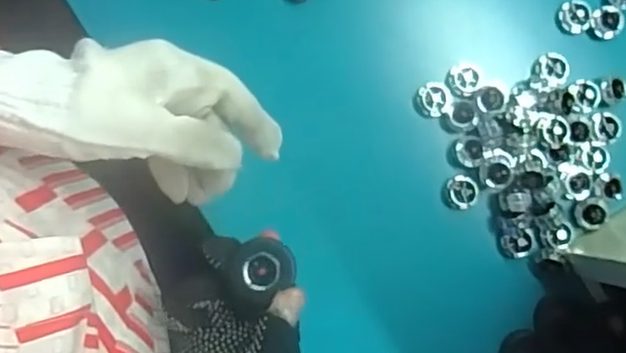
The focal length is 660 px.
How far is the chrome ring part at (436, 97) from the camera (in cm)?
52.3
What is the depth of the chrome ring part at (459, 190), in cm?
52.1
